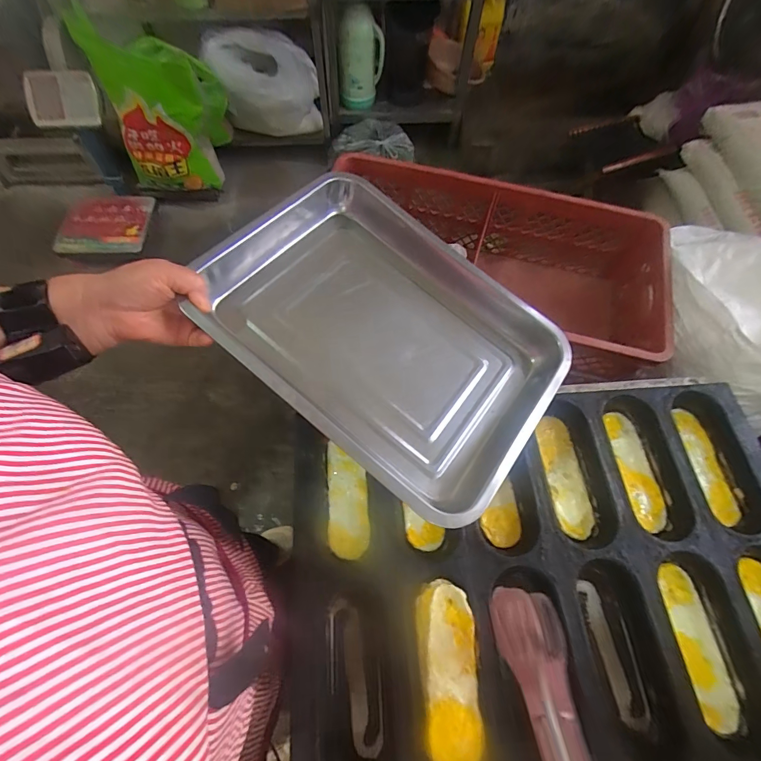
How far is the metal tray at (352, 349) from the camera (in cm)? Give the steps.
Opposite edges: (213, 247), (505, 480)
Real size: about 39.3 cm
Size in pixels = sqrt((505 - 213)^2 + (480 - 247)^2) = 374 px
Focal length: about 390 px
Depth = focal length * real size / size in pixels = 390 * 39.3 / 374 = 41.0 cm
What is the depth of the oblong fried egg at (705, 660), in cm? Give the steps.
Opposite edges: (669, 562), (729, 737)
Real size: about 20.7 cm
Size in pixels = sqrt((729 - 669)^2 + (737 - 562)^2) = 185 px
Depth = focal length * real size / size in pixels = 390 * 20.7 / 185 = 43.6 cm
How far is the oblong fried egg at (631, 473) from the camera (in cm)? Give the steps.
Opposite edges: (615, 412), (658, 533)
Real size: about 17.2 cm
Size in pixels = sqrt((658 - 615)^2 + (533 - 412)^2) = 128 px
Depth = focal length * real size / size in pixels = 390 * 17.2 / 128 = 52.4 cm
